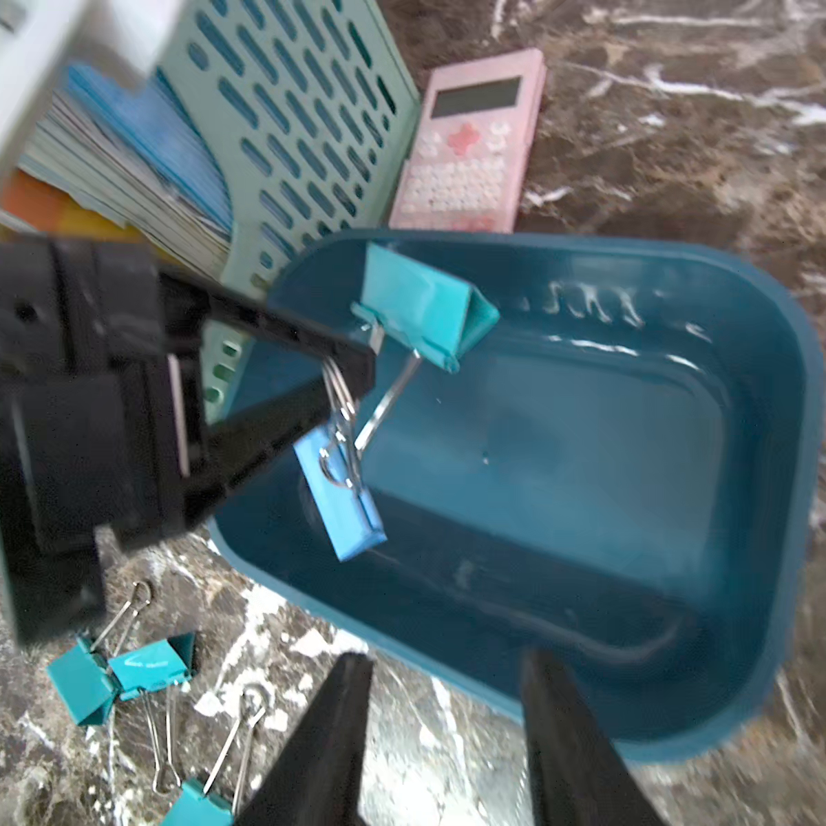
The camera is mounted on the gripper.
- Is the pink calculator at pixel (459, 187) positioned to the left or right of the gripper in this frame? Format: JSON
- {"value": "right"}
- Fingertips to the teal folded-metal binder clip at pixel (87, 686), what's the distance? Report lengths in mm. No need to be exact. Format: JSON
- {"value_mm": 323}
- What's the approach-axis offset to the pink calculator from the fingertips? Report lengths in mm. No need to be exact. Format: JSON
- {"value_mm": 248}
